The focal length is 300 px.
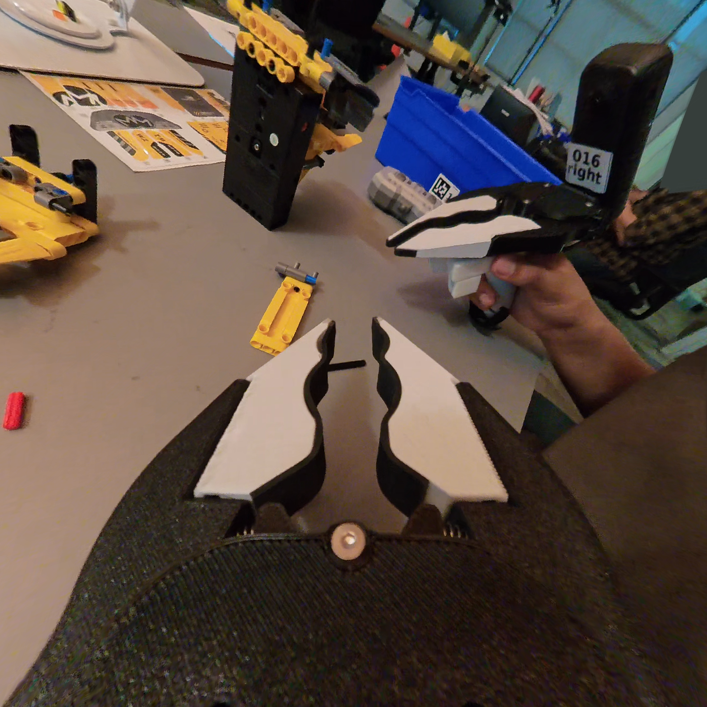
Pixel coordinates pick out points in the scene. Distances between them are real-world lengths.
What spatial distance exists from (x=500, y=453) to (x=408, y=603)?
4.1cm

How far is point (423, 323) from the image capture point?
0.948 feet

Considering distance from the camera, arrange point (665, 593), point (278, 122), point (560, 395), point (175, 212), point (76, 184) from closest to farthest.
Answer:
point (665, 593)
point (76, 184)
point (278, 122)
point (175, 212)
point (560, 395)

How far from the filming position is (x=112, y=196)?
0.21 metres

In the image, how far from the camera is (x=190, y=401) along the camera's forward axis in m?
0.16

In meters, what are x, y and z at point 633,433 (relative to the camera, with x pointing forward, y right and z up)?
(0.206, 0.194, -0.055)

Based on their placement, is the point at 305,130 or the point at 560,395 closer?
the point at 305,130

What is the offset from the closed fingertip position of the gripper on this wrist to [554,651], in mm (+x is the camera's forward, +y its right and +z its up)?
(-112, 27, -55)

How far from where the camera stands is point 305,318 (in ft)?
0.74

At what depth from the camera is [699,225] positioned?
1.25 metres

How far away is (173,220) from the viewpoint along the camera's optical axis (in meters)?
0.22

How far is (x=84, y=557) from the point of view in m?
0.11

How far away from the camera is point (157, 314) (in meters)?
0.18

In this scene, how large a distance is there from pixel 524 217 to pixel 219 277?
23.7cm

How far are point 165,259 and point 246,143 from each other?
0.11 meters

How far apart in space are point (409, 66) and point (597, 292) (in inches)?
138.57

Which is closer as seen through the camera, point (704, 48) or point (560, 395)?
point (560, 395)

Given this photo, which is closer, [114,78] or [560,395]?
[114,78]

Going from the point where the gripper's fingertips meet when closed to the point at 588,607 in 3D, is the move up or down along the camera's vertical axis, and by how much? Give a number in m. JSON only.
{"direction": "down", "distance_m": 0.055}

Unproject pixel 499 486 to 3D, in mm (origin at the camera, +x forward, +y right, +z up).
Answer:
(65, 32, -29)

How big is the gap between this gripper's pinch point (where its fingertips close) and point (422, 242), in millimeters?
100

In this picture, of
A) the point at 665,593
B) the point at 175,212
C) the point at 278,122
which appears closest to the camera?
the point at 665,593

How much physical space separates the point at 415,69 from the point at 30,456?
4893mm

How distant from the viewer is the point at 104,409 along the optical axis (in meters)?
0.14

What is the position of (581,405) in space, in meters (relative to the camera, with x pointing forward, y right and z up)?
(0.330, 0.254, -0.058)

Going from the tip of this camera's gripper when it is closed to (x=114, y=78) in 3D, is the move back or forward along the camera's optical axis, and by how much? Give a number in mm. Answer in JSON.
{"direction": "forward", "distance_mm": 134}

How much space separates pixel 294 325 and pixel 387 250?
179 mm
